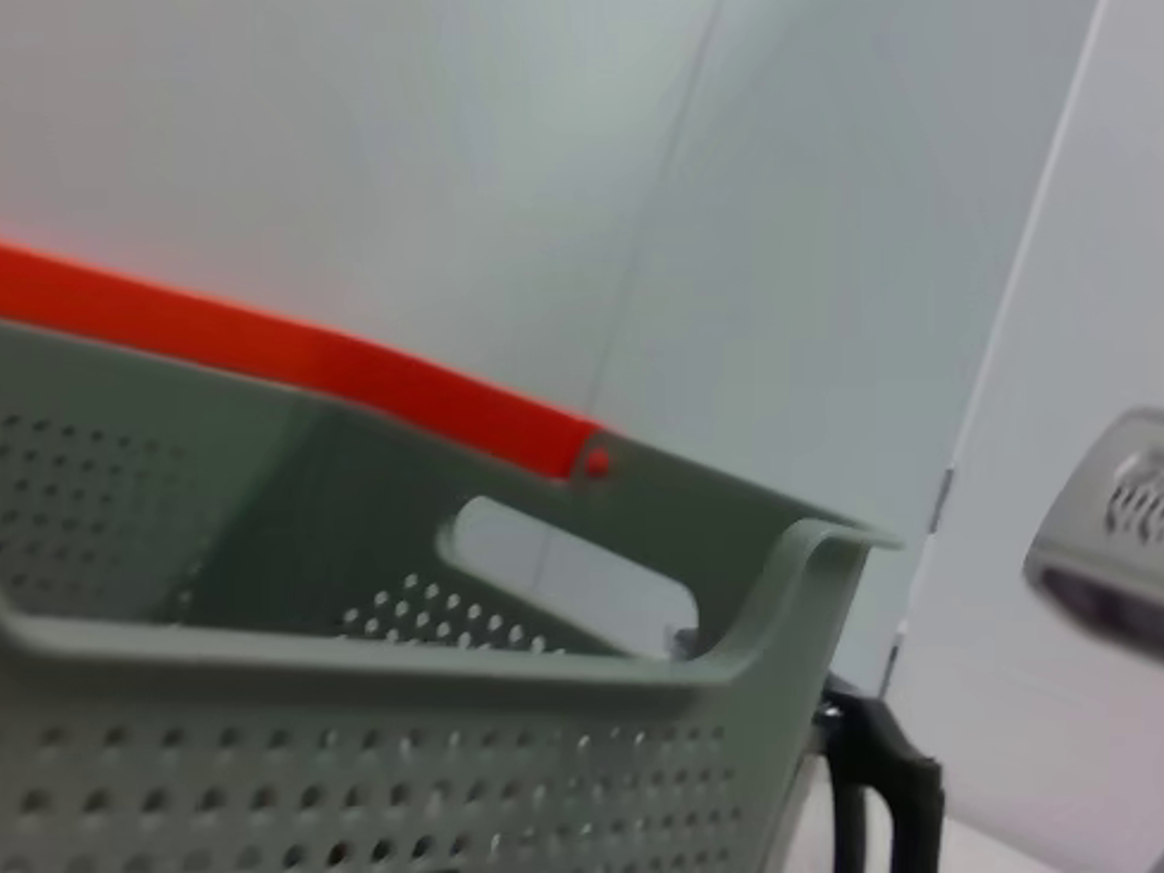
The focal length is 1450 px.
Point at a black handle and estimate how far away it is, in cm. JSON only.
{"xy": [871, 754], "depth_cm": 53.8}
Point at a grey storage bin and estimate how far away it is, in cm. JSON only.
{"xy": [8, 683], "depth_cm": 20.6}
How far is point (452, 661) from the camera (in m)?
0.258
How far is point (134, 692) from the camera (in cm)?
22.0
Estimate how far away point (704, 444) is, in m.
0.757
